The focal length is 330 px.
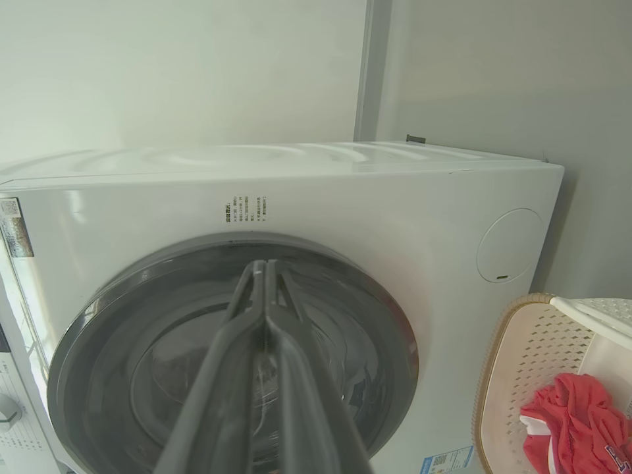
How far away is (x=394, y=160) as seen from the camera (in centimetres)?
49.9

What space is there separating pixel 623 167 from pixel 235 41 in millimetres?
803

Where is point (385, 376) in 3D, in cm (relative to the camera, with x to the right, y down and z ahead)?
(10.2, 20.4, 47.7)

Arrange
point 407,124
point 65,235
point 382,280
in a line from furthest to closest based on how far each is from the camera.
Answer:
1. point 407,124
2. point 382,280
3. point 65,235

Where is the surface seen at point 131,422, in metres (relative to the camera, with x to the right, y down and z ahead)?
(-0.264, 0.268, 0.425)

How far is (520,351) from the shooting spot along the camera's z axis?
459mm

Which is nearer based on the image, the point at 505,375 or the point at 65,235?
the point at 65,235

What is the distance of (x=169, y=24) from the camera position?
77.2 cm

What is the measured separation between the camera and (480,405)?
1.621 feet

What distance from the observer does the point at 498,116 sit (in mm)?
623

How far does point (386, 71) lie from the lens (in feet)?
3.135

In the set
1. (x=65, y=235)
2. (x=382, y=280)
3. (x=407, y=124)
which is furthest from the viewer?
(x=407, y=124)

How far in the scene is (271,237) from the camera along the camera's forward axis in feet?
1.250

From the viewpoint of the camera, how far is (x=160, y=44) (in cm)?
77.7

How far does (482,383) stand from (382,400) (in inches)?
5.77

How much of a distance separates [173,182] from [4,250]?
21.0 cm

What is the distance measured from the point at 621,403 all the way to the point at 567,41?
19.03 inches

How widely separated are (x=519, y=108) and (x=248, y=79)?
60.9cm

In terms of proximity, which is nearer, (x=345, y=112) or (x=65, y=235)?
(x=65, y=235)

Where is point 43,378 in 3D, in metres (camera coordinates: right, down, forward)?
(-0.376, 0.194, 0.394)

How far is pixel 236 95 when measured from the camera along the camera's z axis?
863 mm

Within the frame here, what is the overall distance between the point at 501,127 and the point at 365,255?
0.378 m

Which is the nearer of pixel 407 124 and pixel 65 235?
pixel 65 235
